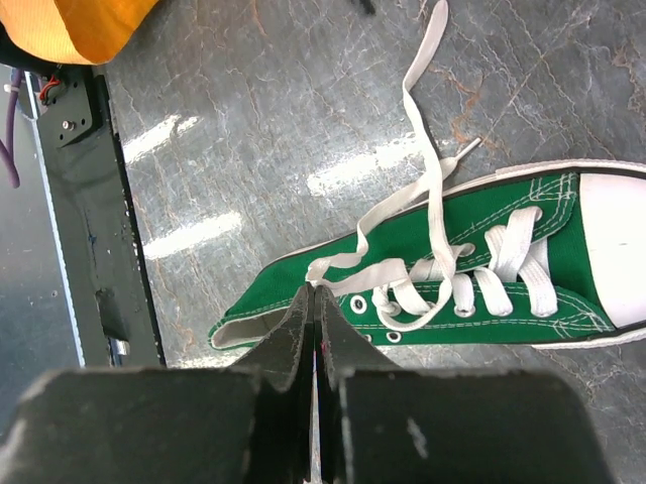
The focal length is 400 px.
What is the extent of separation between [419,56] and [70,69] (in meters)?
0.351

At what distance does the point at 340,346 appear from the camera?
0.089m

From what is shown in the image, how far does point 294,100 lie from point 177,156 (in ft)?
0.411

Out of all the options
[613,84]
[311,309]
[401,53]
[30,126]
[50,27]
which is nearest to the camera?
[311,309]

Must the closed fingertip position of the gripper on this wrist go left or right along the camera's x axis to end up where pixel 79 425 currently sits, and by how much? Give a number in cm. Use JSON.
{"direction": "left", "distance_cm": 1.7}

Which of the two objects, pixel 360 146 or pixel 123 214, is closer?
pixel 360 146

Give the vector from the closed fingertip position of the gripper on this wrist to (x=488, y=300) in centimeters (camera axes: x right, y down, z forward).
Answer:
(7.8, 0.6, 3.0)

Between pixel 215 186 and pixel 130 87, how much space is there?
5.70 inches

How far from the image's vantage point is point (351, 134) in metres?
0.267

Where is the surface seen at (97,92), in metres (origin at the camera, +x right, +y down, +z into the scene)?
(-0.224, -0.151, 0.390)

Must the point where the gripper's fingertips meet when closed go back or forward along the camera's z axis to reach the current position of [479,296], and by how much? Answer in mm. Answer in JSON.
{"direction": "forward", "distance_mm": 33}

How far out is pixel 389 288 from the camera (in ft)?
0.616

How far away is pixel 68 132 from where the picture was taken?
403mm

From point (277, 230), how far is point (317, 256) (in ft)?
0.217

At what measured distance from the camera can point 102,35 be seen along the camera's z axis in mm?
319

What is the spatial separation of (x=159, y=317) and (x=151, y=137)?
6.54 inches

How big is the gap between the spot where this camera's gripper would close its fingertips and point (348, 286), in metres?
0.044

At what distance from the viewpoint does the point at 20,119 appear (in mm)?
457

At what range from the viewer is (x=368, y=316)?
0.200m

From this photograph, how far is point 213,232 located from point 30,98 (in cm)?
31.1

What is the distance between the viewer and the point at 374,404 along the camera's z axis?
0.033 m

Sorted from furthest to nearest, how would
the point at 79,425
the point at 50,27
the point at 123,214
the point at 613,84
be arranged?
the point at 123,214 → the point at 50,27 → the point at 613,84 → the point at 79,425

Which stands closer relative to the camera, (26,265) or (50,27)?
(50,27)

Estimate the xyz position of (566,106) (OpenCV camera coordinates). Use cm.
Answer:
(13.1, -7.3, 20.9)

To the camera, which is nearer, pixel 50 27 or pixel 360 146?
pixel 360 146

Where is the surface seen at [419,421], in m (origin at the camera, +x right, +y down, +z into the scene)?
(0.008, 0.014, 0.031)

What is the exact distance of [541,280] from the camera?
0.567 feet
